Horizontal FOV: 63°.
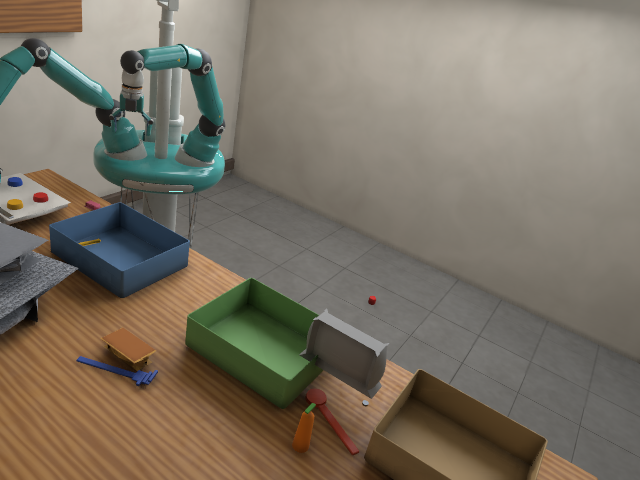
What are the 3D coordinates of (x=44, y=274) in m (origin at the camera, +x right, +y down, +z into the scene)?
(-0.749, 0.094, 1.415)

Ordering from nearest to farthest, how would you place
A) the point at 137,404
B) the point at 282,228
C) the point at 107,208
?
the point at 137,404, the point at 107,208, the point at 282,228

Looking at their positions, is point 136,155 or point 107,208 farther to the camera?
point 136,155

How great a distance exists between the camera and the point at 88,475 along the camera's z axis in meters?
1.041

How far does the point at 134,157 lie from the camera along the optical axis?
6.882 ft

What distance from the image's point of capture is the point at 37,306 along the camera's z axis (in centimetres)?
136.7

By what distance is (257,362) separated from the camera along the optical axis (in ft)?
4.167

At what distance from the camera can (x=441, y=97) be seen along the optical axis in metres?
3.126

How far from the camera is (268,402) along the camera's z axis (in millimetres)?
1293

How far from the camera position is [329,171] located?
3.725 meters

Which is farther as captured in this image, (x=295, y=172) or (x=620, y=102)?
(x=295, y=172)

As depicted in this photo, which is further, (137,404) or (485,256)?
(485,256)

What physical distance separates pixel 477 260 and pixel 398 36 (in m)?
1.477

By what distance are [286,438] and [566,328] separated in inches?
99.37

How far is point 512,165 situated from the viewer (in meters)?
3.033

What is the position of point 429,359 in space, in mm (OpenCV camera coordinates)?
(565, 617, 2685)

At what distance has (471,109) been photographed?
3054mm

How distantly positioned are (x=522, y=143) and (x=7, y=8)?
265.9cm

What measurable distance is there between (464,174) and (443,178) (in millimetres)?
137

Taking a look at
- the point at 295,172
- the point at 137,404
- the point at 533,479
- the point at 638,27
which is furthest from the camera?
the point at 295,172

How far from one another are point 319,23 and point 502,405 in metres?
2.539

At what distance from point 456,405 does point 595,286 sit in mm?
2088

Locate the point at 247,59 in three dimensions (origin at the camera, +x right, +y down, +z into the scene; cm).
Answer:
(-52.8, -131.5, 379.0)
